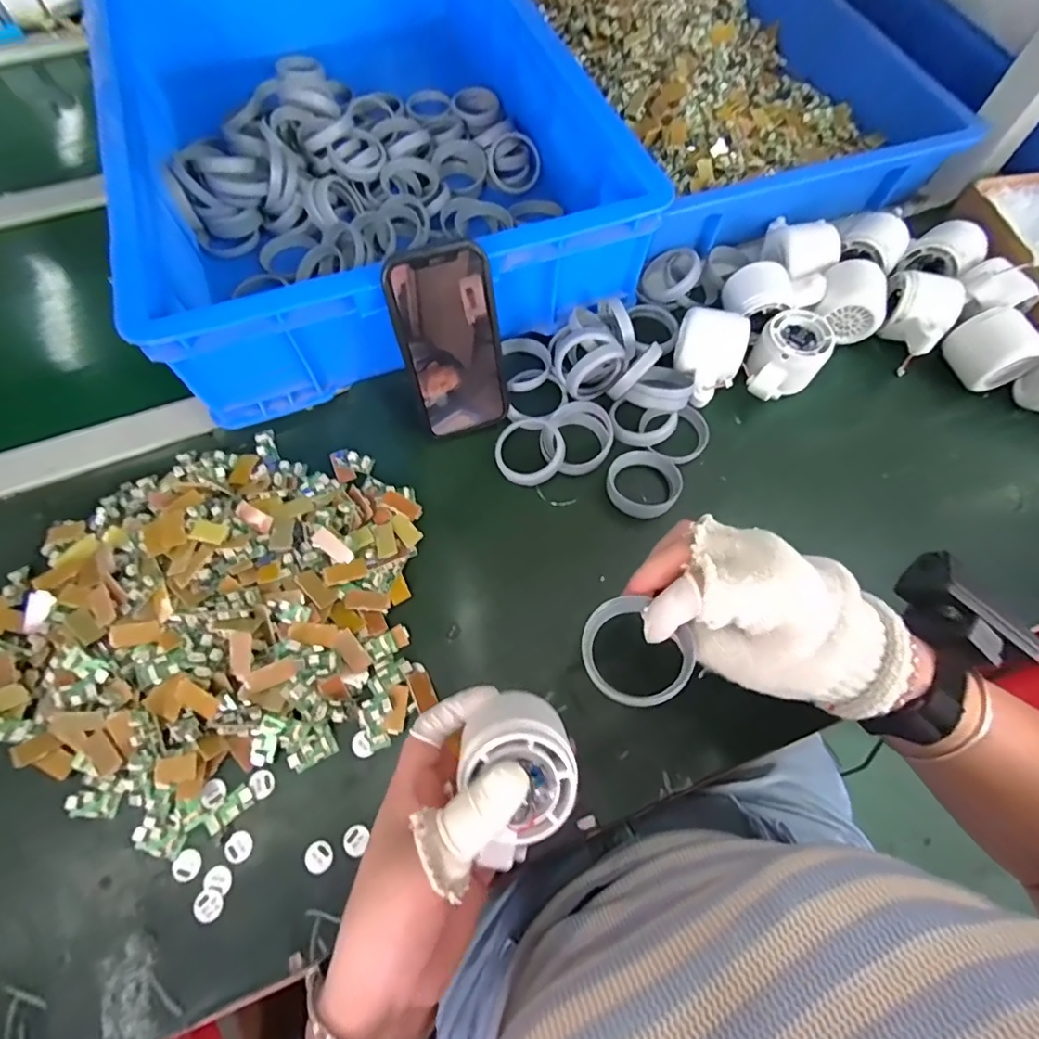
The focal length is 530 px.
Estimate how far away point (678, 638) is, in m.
0.281
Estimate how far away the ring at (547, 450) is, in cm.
44.3
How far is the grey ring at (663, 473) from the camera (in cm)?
43.6
